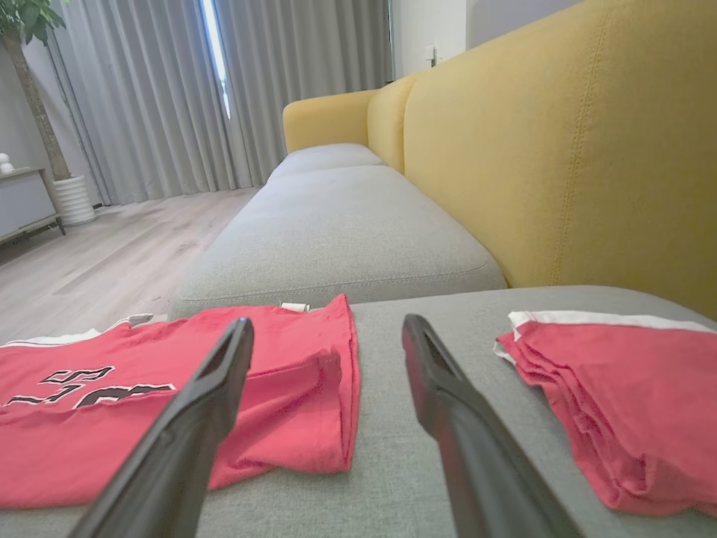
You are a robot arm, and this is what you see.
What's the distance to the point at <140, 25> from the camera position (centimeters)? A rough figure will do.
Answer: 304 centimeters.
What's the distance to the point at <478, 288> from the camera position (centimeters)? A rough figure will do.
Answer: 58 centimeters.
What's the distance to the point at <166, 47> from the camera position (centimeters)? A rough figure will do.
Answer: 312 centimeters.
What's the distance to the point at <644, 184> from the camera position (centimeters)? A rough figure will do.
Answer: 48 centimeters.
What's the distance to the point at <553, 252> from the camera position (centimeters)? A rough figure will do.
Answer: 55 centimeters.
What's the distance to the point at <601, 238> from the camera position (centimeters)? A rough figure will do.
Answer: 51 centimeters.
